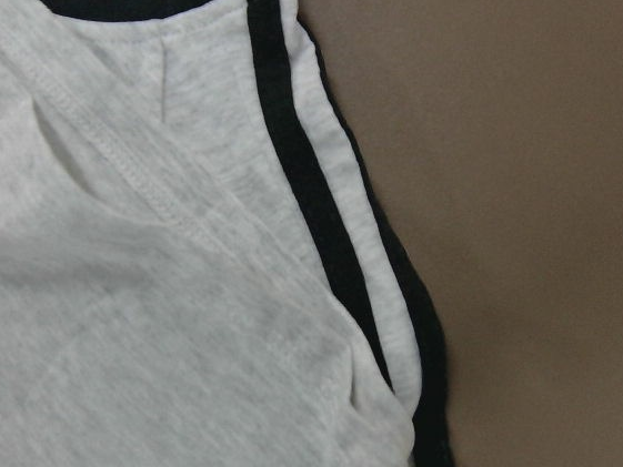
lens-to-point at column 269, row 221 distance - 16 centimetres
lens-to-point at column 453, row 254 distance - 16 centimetres
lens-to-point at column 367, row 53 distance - 17 centimetres
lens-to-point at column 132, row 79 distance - 17 centimetres
